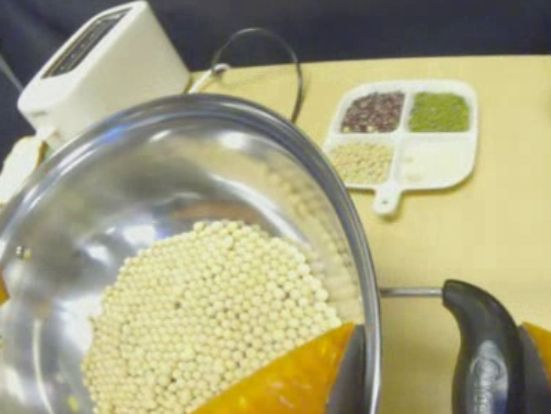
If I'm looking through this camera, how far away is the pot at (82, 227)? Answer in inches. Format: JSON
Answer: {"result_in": 11.4}
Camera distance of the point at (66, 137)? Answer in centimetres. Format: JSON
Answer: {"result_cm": 51.9}
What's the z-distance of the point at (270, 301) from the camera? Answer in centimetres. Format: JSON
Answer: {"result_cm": 23.0}
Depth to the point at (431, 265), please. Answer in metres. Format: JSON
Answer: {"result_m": 0.379}
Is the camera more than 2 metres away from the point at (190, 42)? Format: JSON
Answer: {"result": false}
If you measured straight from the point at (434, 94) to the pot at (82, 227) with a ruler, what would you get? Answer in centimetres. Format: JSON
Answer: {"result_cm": 39.3}
